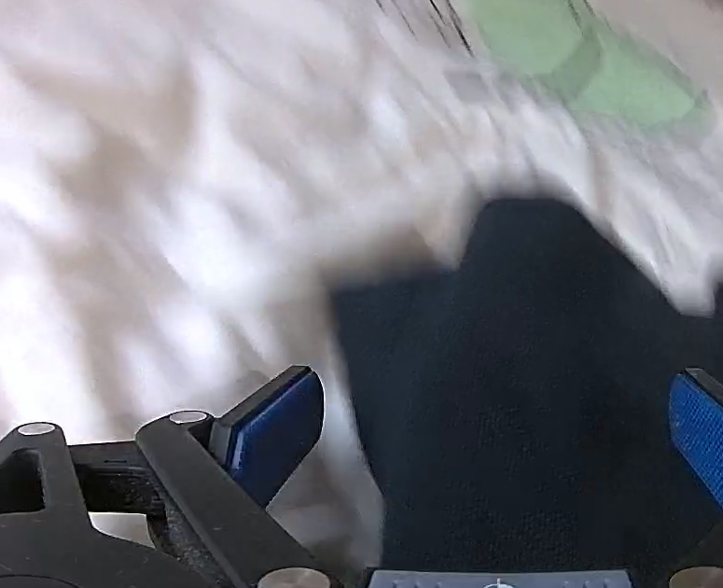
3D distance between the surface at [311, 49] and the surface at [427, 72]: 0.06 m
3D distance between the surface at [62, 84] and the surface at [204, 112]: 0.05 m
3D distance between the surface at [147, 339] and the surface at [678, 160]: 0.32 m
